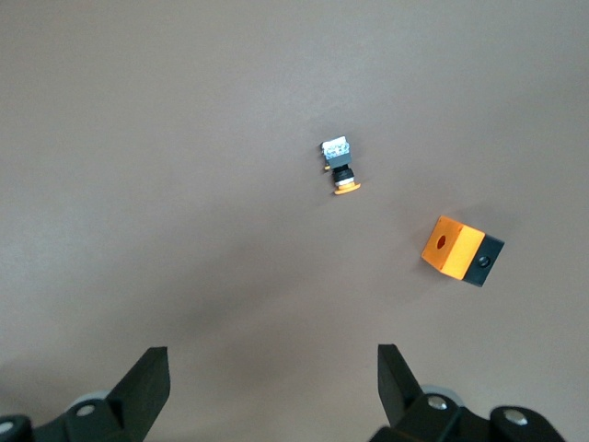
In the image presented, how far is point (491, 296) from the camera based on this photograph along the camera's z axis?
0.57 metres

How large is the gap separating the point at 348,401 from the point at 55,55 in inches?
27.03

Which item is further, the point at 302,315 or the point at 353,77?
the point at 302,315

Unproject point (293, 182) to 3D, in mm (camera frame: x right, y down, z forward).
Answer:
(-5, -58, 525)

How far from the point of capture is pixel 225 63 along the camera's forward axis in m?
0.49

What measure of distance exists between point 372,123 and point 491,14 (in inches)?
8.56

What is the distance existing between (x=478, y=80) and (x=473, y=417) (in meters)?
0.52

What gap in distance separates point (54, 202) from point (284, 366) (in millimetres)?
435

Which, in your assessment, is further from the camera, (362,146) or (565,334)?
(565,334)

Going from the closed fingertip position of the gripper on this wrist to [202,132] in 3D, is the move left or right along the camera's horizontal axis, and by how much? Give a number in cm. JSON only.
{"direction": "left", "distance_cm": 12.4}

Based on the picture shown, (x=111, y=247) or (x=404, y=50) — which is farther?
(x=111, y=247)

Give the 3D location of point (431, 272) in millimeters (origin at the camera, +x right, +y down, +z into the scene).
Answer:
(213, 78, 562)

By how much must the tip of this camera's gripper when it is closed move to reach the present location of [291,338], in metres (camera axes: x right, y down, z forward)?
(0.002, 0.128, 0.414)

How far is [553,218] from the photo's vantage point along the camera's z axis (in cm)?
54.9

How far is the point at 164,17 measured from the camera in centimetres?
47.2

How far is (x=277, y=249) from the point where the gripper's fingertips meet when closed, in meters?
0.38

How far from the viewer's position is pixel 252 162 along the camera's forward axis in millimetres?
517

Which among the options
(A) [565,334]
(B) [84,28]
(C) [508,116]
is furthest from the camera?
(A) [565,334]

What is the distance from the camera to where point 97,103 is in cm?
49.3

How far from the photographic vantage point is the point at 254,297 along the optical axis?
22.09 inches

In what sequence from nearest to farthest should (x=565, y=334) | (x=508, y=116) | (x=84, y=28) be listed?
(x=84, y=28) → (x=508, y=116) → (x=565, y=334)

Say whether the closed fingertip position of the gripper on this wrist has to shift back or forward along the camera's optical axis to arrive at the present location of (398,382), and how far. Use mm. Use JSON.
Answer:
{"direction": "back", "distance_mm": 44}

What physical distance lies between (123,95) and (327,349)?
492mm

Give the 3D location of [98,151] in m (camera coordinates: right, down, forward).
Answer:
(-0.285, -0.102, 0.507)

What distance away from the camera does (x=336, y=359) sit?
58.9 centimetres

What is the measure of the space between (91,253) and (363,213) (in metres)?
0.42

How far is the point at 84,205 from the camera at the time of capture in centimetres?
52.2
